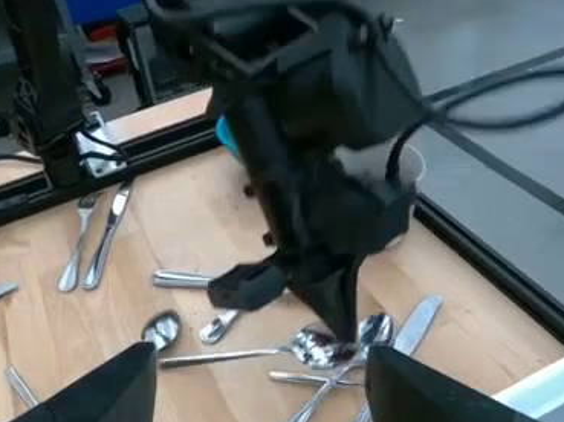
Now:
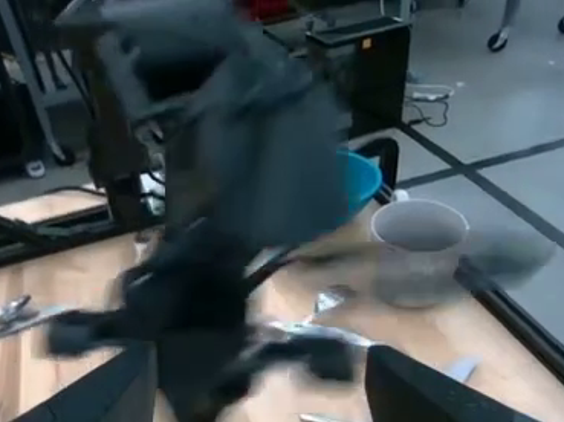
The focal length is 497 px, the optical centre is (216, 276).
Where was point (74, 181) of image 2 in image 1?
[6, 149]
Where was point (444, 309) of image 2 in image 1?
[406, 249]
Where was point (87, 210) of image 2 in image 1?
[23, 179]
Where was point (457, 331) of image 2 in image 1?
[421, 270]
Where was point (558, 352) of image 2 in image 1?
[520, 281]
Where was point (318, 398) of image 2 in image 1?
[287, 352]
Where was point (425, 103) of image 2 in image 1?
hidden
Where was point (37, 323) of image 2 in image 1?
out of view
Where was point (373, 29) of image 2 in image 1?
out of view
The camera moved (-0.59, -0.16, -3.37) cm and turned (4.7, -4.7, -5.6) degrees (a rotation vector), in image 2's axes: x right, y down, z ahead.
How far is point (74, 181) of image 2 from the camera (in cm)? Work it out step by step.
Same point in image 1: (6, 149)
Lens distortion: small
Corrected for the turn = (6, 149) rotated by (-4.7, 4.7, 5.6) degrees = (67, 178)
Shift in x = 67 - 74 = -7 px, too small to triangulate
Depth by eye ≈ 266.8 cm
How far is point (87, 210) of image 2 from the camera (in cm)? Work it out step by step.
Same point in image 1: (23, 179)
Lens distortion: small
Corrected for the turn = (23, 179) rotated by (-4.7, 4.7, 5.6) degrees = (79, 207)
Shift in x = 79 - 87 = -8 px, too small to triangulate
Depth by eye ≈ 80.8 cm
